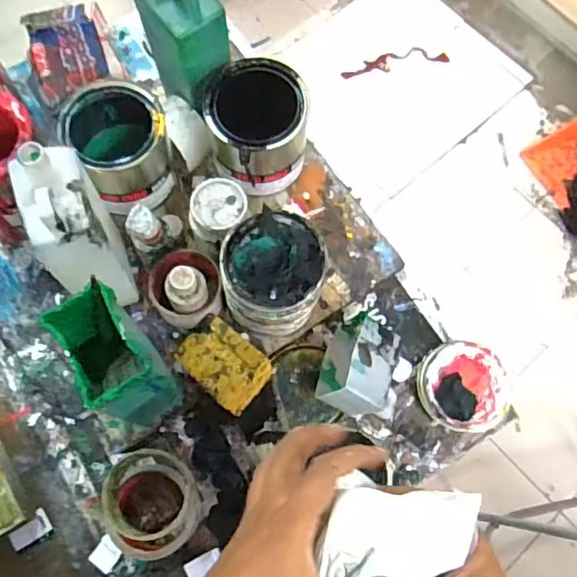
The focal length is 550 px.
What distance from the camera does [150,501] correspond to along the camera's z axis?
1.951 ft

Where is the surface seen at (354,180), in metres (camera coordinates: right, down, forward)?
(0.197, -0.323, 1.699)

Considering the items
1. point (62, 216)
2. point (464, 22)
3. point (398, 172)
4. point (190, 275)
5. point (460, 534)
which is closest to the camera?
point (460, 534)

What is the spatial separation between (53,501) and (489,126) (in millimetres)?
1674

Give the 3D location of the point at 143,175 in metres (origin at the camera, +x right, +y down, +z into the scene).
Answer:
(-0.162, -0.124, 0.614)

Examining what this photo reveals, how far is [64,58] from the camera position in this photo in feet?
1.928

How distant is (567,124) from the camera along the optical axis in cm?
175.7

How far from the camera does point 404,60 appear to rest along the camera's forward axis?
188.1 centimetres

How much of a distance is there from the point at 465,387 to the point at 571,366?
107.2 centimetres

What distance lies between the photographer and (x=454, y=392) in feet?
2.100

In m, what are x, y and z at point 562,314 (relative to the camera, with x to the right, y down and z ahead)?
(0.771, 0.077, 1.584)

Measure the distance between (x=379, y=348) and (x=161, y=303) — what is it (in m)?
0.250

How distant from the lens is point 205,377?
0.580 meters

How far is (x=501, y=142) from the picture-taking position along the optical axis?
178.3 centimetres

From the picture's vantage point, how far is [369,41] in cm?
192.0

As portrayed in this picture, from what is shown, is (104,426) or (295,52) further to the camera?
(295,52)

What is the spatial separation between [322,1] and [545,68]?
77.7cm

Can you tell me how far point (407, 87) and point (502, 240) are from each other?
23.32 inches

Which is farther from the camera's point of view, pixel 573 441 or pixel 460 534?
pixel 573 441

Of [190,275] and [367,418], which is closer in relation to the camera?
[190,275]

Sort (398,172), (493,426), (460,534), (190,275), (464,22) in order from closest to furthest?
(460,534) < (190,275) < (493,426) < (398,172) < (464,22)

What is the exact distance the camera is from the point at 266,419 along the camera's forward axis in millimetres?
616

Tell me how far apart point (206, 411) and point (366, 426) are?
0.187 meters
